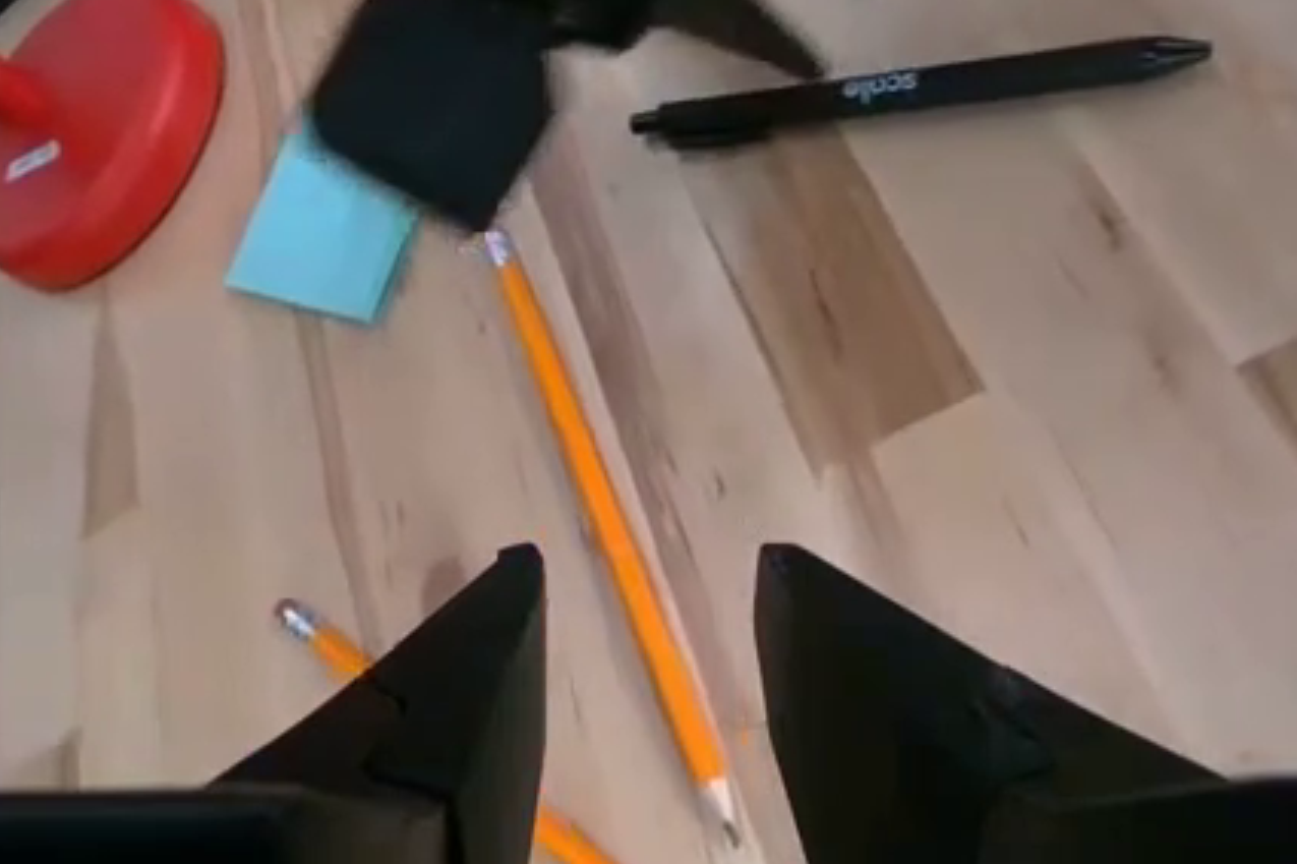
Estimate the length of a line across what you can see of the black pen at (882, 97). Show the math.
Physical span: about 14.3 cm
Edges: (637, 133), (1208, 51)
Span in pixels = sqrt((1208 - 637)^2 + (133 - 51)^2) = 577 px
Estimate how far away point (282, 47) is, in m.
0.403
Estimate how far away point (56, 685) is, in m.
0.350
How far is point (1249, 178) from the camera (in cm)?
21.1
